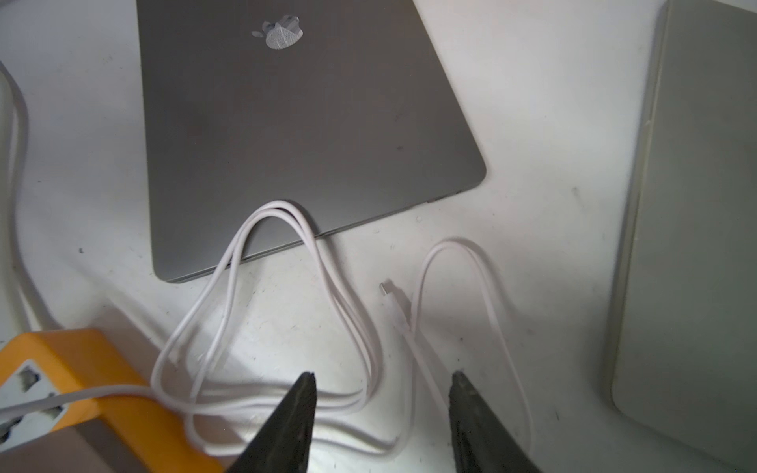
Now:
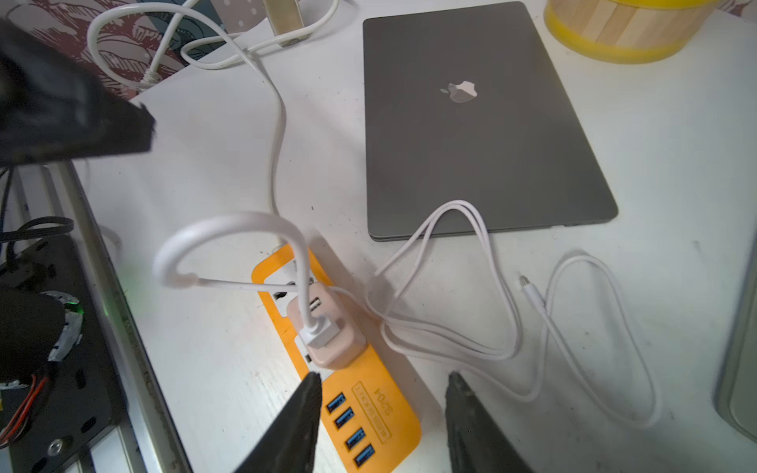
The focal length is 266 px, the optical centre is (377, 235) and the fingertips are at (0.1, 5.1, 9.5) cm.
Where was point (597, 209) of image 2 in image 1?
[462, 174]
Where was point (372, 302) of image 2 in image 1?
[169, 386]
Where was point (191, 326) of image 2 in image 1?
out of view
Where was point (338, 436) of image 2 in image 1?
out of view
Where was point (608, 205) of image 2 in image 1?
[475, 165]
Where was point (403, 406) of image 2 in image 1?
out of view
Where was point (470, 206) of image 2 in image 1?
[291, 207]
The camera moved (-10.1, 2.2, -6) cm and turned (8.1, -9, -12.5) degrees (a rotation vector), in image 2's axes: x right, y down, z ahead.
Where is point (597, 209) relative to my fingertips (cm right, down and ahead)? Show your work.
In image 1: (462, 174)
Lens distortion: small
With the camera's turn undone = (462, 174) rotated by (-8.1, 9, 12.5) degrees = (517, 235)
Parallax in x = 517 − 597 = -80 px
Pixels from centre = 517 − 377 = 140 px
Depth = (focal length × move right − pixels from centre × move ahead) / parallax = (266 × (-10.1) − 140 × (-6)) / (-80) = (-2686.6 − (-840)) / (-80) = -1846.6 / (-80) = 23.1 cm
Right of the camera ≈ 19.2 cm
Down from the camera ≈ -2.1 cm
Offset = (right, down, depth) − fingertips = (19.2, -2.1, 23.1) − (0.1, 5.1, 9.5) = (19.1, -7.2, 13.6) cm
Would the fingertips close on that exact spot? no
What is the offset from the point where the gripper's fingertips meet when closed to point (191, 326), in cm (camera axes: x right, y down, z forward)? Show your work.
In image 1: out of view, so can't triangulate
Depth ≈ 22.2 cm
Right of the camera ≈ -15.6 cm
Down from the camera ≈ 7.2 cm
Offset = (right, down, depth) − fingertips = (-15.6, 7.2, 22.2) − (0.1, 5.1, 9.5) = (-15.7, 2.1, 12.7) cm
Would the fingertips close on that exact spot? no
